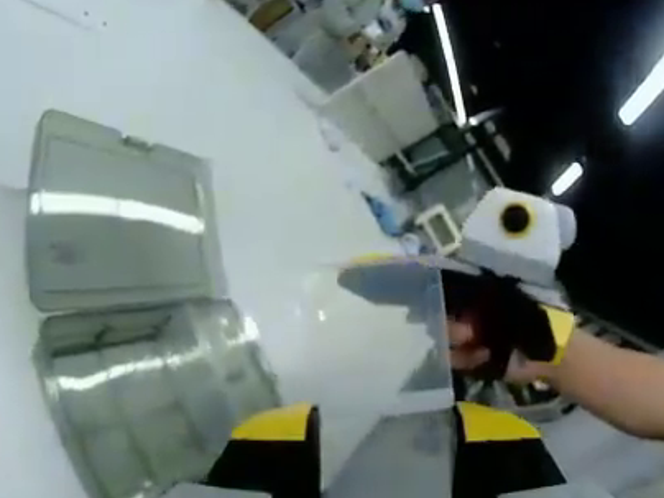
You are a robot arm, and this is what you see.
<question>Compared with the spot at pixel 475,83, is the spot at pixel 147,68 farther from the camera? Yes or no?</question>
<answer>no</answer>
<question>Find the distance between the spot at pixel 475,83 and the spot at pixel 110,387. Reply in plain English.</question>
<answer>About 581.9 cm, straight-line.</answer>
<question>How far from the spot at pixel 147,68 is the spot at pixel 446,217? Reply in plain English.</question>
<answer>~119.2 cm</answer>
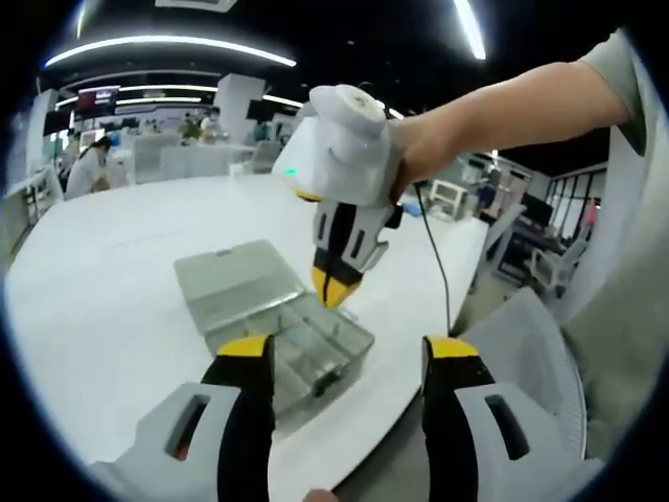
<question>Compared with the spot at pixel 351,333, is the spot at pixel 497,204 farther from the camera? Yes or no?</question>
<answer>yes</answer>
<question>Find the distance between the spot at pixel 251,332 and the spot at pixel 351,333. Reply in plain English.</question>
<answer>About 12.4 cm, straight-line.</answer>
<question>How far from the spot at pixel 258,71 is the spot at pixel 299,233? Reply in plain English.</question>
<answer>~498.3 cm</answer>
